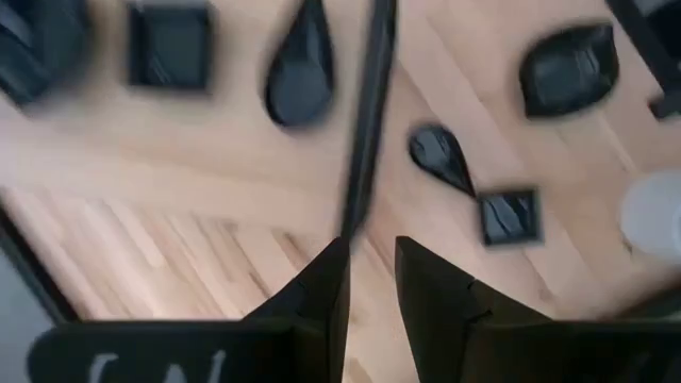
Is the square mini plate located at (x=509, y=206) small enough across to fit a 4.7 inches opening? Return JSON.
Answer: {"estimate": true}
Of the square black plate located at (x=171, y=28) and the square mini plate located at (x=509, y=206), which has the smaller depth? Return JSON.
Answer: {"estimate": "square black plate"}
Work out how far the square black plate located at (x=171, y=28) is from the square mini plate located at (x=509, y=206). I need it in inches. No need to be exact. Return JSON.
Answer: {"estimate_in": 14}
